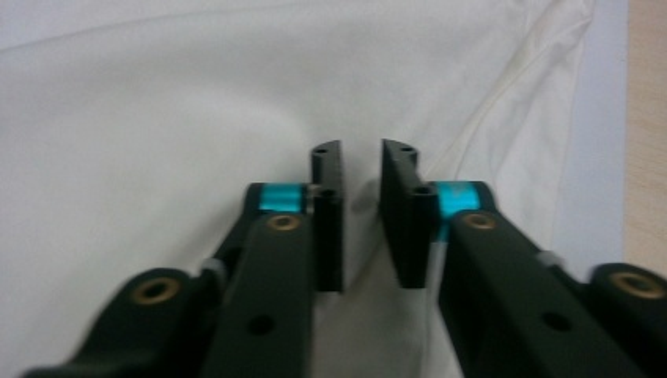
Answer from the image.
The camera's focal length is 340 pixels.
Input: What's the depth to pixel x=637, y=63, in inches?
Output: about 7.1 inches
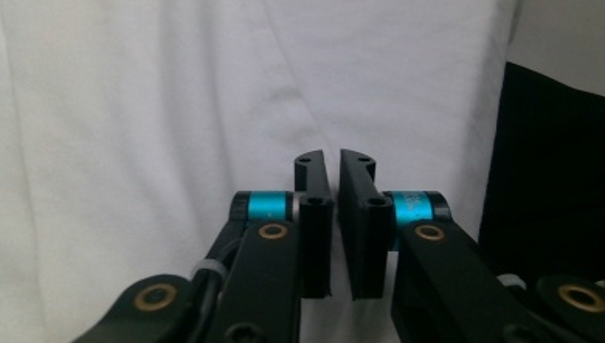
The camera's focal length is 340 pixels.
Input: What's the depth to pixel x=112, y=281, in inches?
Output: about 4.0 inches
